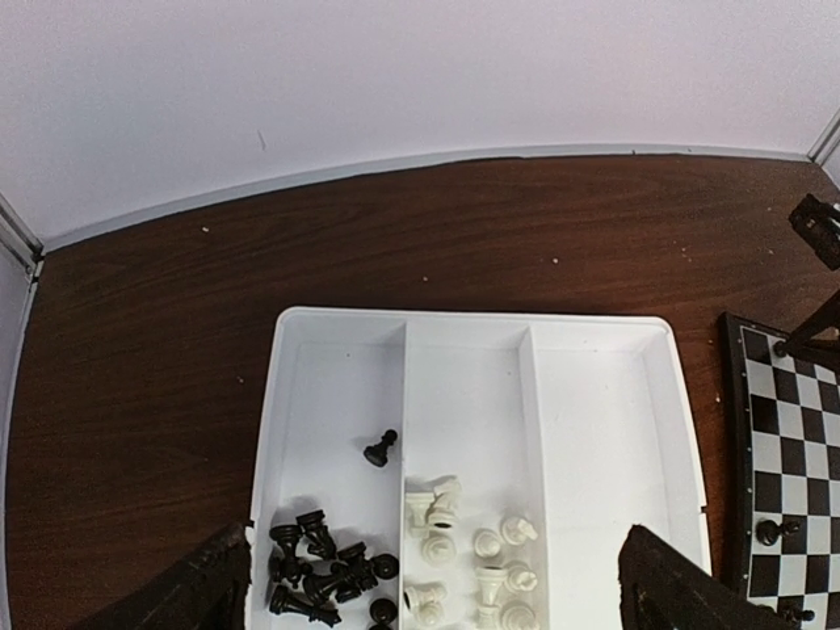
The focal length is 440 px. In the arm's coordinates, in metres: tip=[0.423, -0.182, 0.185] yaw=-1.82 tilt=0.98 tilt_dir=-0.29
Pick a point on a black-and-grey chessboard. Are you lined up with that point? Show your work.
Black-and-grey chessboard: pixel (782, 403)
Spot straight below the gripper: (419, 566)
Offset right in the picture: about 0.298 m
Offset up in the picture: about 0.094 m
Picture right, in the arm's axes = (cos(yaw), sin(yaw)) = (cos(-1.82), sin(-1.82)) = (-0.247, -0.969)
Picture up, in the arm's axes = (-sin(yaw), cos(yaw)) = (0.969, -0.247)
Move = offset right * picture right + offset up * picture up = 0.298 * (-0.247, -0.969) + 0.094 * (0.969, -0.247) = (0.017, -0.312) m
New position = tip + move = (0.423, -0.182) + (0.017, -0.312) = (0.440, -0.494) m
Length of the move = sqrt(0.017^2 + (-0.312)^2) = 0.312 m
Lined up (within 0.02 m)? 0.312 >= 0.02, so no
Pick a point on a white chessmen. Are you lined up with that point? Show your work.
White chessmen: pixel (517, 530)
Spot straight below the gripper: (419, 566)
Offset right in the picture: about 0.055 m
Offset up in the picture: about 0.020 m
Picture right, in the arm's axes = (cos(yaw), sin(yaw)) = (cos(-1.82), sin(-1.82)) = (-0.247, -0.969)
Picture up, in the arm's axes = (-sin(yaw), cos(yaw)) = (0.969, -0.247)
Move = offset right * picture right + offset up * picture up = 0.055 * (-0.247, -0.969) + 0.020 * (0.969, -0.247) = (0.006, -0.058) m
New position = tip + move = (0.423, -0.182) + (0.006, -0.058) = (0.429, -0.240) m
Length of the move = sqrt(0.006^2 + (-0.058)^2) = 0.058 m
Lined up (within 0.02 m)? 0.058 >= 0.02, so no
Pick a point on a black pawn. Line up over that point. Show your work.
Black pawn: pixel (374, 453)
Spot straight below the gripper: (419, 566)
Offset right in the picture: about -0.029 m
Offset up in the picture: about 0.068 m
Picture right, in the arm's axes = (cos(yaw), sin(yaw)) = (cos(-1.82), sin(-1.82)) = (-0.247, -0.969)
Picture up, in the arm's axes = (-sin(yaw), cos(yaw)) = (0.969, -0.247)
Move = offset right * picture right + offset up * picture up = -0.029 * (-0.247, -0.969) + 0.068 * (0.969, -0.247) = (0.073, 0.011) m
New position = tip + move = (0.423, -0.182) + (0.073, 0.011) = (0.496, -0.171) m
Length of the move = sqrt(0.073^2 + 0.011^2) = 0.074 m
Already lined up (within 0.02 m)? 0.074 >= 0.02, so no
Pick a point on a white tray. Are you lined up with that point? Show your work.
White tray: pixel (555, 414)
Spot straight below the gripper: (419, 566)
Offset right in the picture: about 0.090 m
Offset up in the picture: about 0.099 m
Picture right, in the arm's axes = (cos(yaw), sin(yaw)) = (cos(-1.82), sin(-1.82)) = (-0.247, -0.969)
Picture up, in the arm's axes = (-sin(yaw), cos(yaw)) = (0.969, -0.247)
Move = offset right * picture right + offset up * picture up = 0.090 * (-0.247, -0.969) + 0.099 * (0.969, -0.247) = (0.074, -0.112) m
New position = tip + move = (0.423, -0.182) + (0.074, -0.112) = (0.497, -0.294) m
Length of the move = sqrt(0.074^2 + (-0.112)^2) = 0.134 m
Lined up (within 0.02 m)? 0.134 >= 0.02, so no
